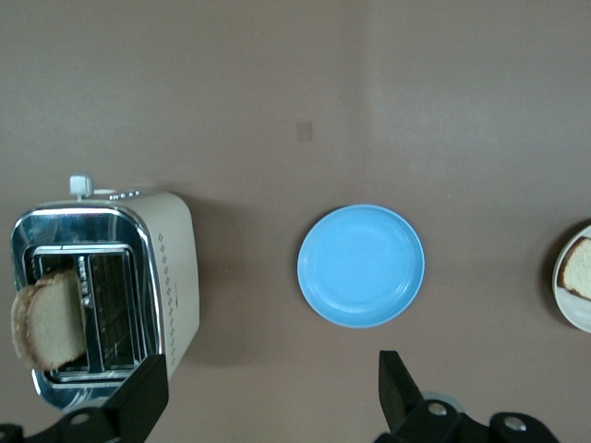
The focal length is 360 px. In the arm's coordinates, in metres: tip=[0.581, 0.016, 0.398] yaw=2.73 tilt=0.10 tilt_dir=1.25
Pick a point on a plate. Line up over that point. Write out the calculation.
Plate: pixel (362, 257)
Going straight down, the gripper lands at: (289, 216)
Error right in the image ~ 0.114 m
Error up in the image ~ -0.069 m
Image right, in the arm's axes = (cos(yaw), sin(yaw)) = (cos(2.73), sin(2.73)) = (-0.916, 0.400)
Image up, in the arm's axes = (-sin(yaw), cos(yaw)) = (-0.400, -0.916)
Move = error right * image right + error up * image up = 0.114 * (-0.916, 0.400) + (-0.069) * (-0.400, -0.916) = (-0.077, 0.109) m
Goal = tip + move = (0.581, 0.016) + (-0.077, 0.109) = (0.504, 0.125) m
Distance to move = sqrt((-0.077)**2 + 0.109**2) = 0.133 m
Lined up to begin with (within 0.02 m)? 0.133 >= 0.02, so no
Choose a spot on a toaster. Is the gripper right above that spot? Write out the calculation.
Toaster: pixel (127, 242)
Going straight down, the gripper lands at: (289, 216)
Error right in the image ~ -0.169 m
Error up in the image ~ 0.007 m, after correcting for the viewing angle (in raw pixels, the point is below the landing spot)
Image right, in the arm's axes = (cos(yaw), sin(yaw)) = (cos(2.73), sin(2.73)) = (-0.916, 0.400)
Image up, in the arm's axes = (-sin(yaw), cos(yaw)) = (-0.400, -0.916)
Move = error right * image right + error up * image up = -0.169 * (-0.916, 0.400) + 0.007 * (-0.400, -0.916) = (0.152, -0.074) m
Goal = tip + move = (0.581, 0.016) + (0.152, -0.074) = (0.733, -0.058) m
Distance to move = sqrt(0.152**2 + (-0.074)**2) = 0.169 m
Lined up (within 0.02 m)? 0.169 >= 0.02, so no
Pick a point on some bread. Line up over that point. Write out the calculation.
Bread: pixel (48, 325)
Going straight down, the gripper lands at: (289, 216)
Error right in the image ~ -0.248 m
Error up in the image ~ -0.073 m
Image right, in the arm's axes = (cos(yaw), sin(yaw)) = (cos(2.73), sin(2.73)) = (-0.916, 0.400)
Image up, in the arm's axes = (-sin(yaw), cos(yaw)) = (-0.400, -0.916)
Move = error right * image right + error up * image up = -0.248 * (-0.916, 0.400) + (-0.073) * (-0.400, -0.916) = (0.256, -0.032) m
Goal = tip + move = (0.581, 0.016) + (0.256, -0.032) = (0.837, -0.016) m
Distance to move = sqrt(0.256**2 + (-0.032)**2) = 0.258 m
Lined up to begin with (within 0.02 m)? 0.258 >= 0.02, so no
